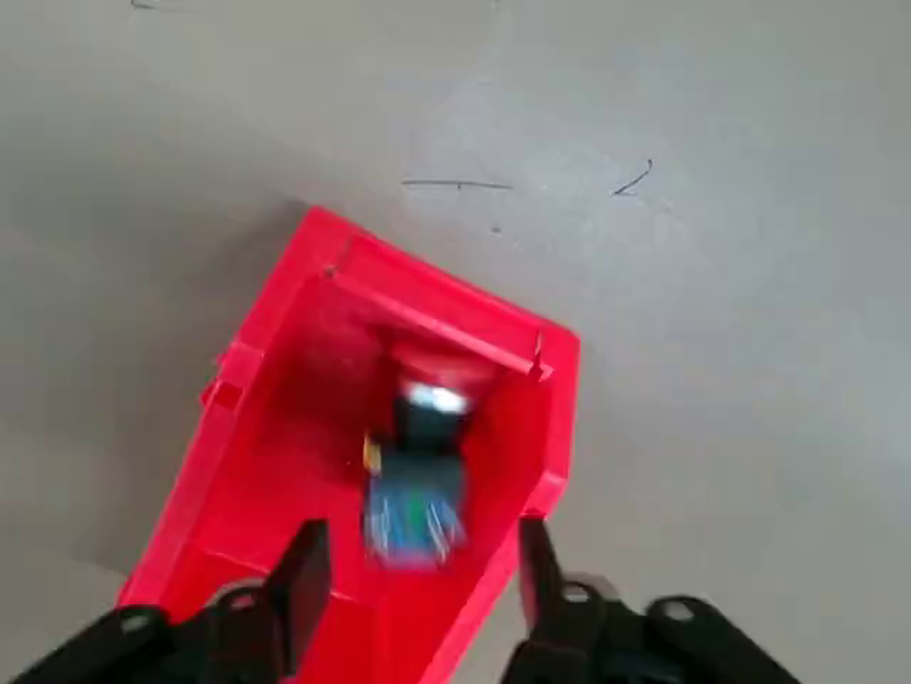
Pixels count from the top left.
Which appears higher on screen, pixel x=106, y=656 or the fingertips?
The fingertips
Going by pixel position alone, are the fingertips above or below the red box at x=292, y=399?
Below
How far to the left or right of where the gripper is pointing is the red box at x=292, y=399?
Left by 0.062 m
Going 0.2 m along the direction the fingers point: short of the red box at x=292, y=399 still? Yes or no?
No
